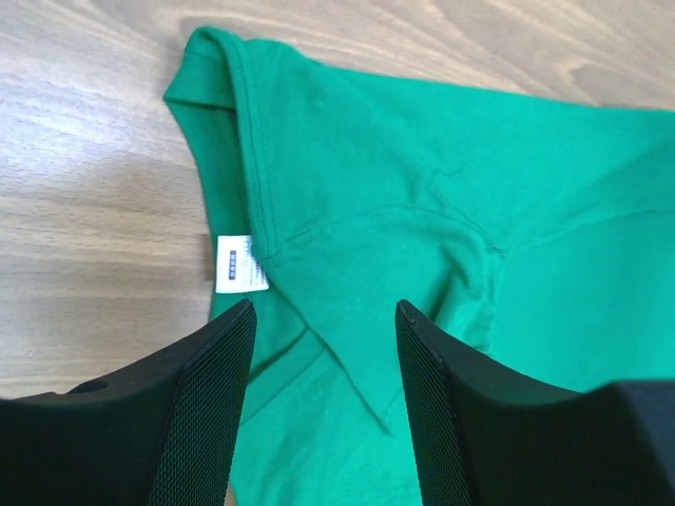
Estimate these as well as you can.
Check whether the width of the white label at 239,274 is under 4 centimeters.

Yes

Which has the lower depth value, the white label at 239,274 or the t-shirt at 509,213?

white label

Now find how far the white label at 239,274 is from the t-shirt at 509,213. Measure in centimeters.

21.4

